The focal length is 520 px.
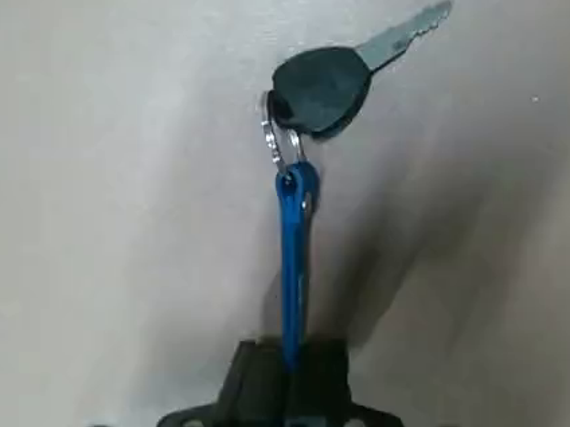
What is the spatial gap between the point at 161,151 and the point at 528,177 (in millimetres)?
121

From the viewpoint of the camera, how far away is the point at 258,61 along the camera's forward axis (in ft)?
0.549

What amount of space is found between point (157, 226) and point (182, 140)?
30 millimetres

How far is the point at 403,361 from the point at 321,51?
10.7 cm

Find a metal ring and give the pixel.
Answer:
(270, 136)

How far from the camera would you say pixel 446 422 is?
180 millimetres

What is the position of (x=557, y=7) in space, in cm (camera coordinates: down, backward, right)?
(-6.6, -15.7, 8.6)

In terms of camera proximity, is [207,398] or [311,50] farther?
[207,398]

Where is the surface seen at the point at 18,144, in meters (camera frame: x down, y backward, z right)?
(-0.023, -0.178, -0.088)

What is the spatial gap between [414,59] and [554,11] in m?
0.047

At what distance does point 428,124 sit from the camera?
16.6 centimetres

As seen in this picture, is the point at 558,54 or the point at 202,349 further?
the point at 202,349

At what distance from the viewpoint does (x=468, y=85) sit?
163 millimetres

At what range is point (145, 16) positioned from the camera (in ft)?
0.552

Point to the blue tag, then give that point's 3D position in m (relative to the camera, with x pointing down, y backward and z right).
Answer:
[296,257], at (0.014, -0.162, 0.004)

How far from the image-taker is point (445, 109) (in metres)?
0.165

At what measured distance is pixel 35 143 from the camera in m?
0.177

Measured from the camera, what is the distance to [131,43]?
0.557 feet
